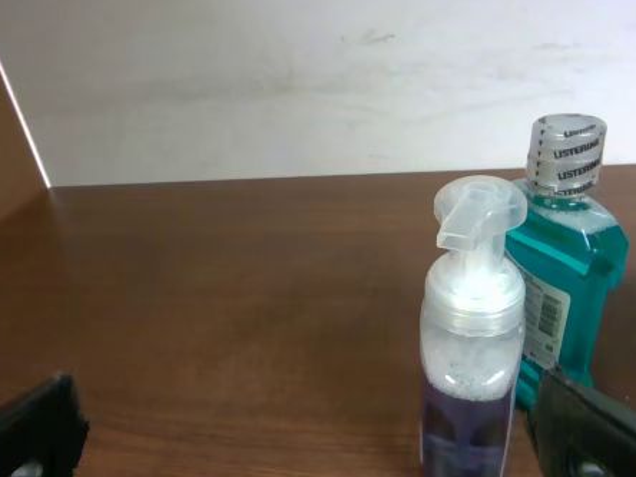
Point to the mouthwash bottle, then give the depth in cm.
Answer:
[567,281], 22.7 cm

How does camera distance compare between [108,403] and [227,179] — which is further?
[227,179]

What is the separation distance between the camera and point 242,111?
609 mm

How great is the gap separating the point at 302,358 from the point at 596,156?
23.4 cm

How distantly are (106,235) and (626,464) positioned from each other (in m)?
0.580

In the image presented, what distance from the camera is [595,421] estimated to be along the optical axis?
71 mm

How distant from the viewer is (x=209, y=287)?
0.443 m

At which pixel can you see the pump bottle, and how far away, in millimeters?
[470,361], 196 millimeters

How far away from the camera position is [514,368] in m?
0.201

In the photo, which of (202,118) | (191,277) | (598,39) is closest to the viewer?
(191,277)

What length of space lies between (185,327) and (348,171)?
325mm

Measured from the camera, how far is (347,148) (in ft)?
2.010

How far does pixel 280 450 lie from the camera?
0.939 feet

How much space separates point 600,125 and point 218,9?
476 millimetres

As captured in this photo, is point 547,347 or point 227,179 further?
point 227,179

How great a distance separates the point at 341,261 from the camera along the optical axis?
0.457 metres

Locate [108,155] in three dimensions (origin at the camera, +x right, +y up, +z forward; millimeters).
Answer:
(-309, 122, 676)

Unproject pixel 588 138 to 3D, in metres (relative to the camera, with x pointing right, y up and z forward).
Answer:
(0.121, 0.045, 0.209)

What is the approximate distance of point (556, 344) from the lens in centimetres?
25.0
